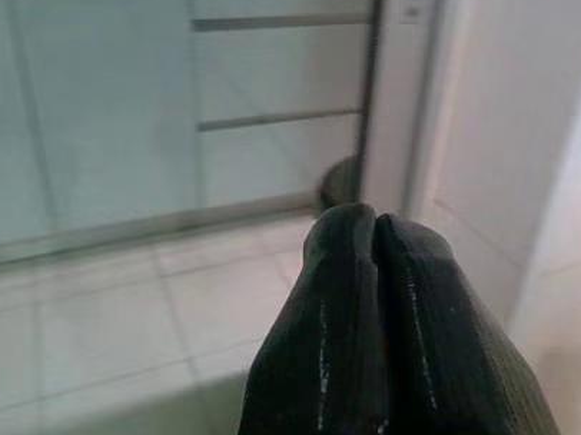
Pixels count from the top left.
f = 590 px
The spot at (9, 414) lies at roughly 101 centimeters from the camera.
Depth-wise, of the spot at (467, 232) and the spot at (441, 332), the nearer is the spot at (441, 332).
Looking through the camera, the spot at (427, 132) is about 51 centimeters away.
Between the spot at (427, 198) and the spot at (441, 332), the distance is 49 centimeters.
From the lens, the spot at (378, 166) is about 52 centimeters away.
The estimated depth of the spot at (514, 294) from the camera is 48 centimeters.
